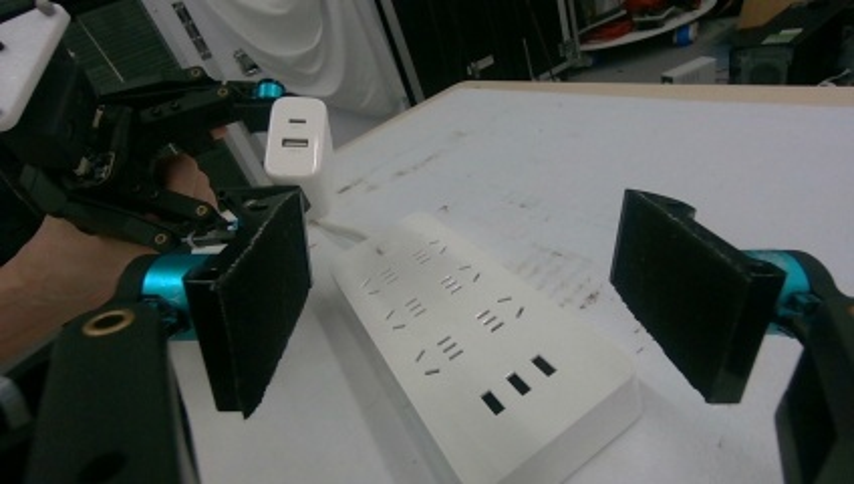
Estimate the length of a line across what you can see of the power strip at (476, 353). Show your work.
Actual size: about 8.5 cm
Endpoints: (405, 392), (559, 308)
Apparent size = sqrt((559 - 405)^2 + (392 - 308)^2) = 175 px
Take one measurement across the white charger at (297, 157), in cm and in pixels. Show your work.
Actual size: about 2.9 cm
Endpoints: (264, 156), (327, 159)
Apparent size = sqrt((327 - 264)^2 + (159 - 156)^2) = 63 px
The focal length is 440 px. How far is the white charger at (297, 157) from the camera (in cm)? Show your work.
Depth = focal length * actual size / apparent size = 440 * 2.9 / 63 = 20.3 cm
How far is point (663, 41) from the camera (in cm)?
265.9
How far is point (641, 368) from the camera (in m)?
0.209
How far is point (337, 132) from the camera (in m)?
1.909
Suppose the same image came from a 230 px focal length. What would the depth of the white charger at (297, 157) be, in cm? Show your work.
Depth = focal length * actual size / apparent size = 230 * 2.9 / 63 = 10.6 cm
